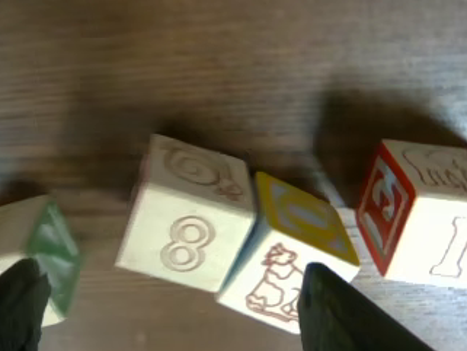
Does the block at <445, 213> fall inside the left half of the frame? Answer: No
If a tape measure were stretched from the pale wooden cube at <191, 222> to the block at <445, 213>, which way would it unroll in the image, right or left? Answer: Right
